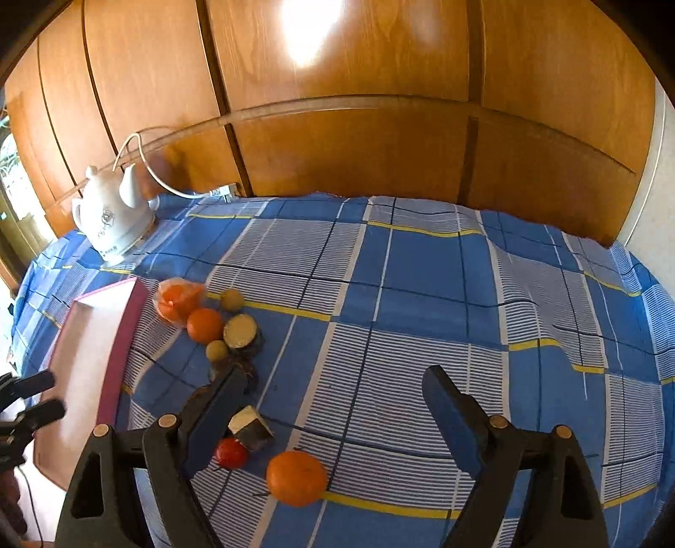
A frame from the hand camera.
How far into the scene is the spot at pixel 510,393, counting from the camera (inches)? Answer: 6.7in.
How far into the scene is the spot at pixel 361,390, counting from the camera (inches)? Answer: 7.7in.
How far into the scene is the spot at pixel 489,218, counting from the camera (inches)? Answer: 13.5in.
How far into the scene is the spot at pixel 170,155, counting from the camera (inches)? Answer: 16.6in.
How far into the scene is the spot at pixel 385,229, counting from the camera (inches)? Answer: 13.2in.
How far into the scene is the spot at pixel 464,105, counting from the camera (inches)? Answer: 10.7in.
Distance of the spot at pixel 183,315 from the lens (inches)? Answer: 8.7in.
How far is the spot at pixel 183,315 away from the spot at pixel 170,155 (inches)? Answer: 16.0in.
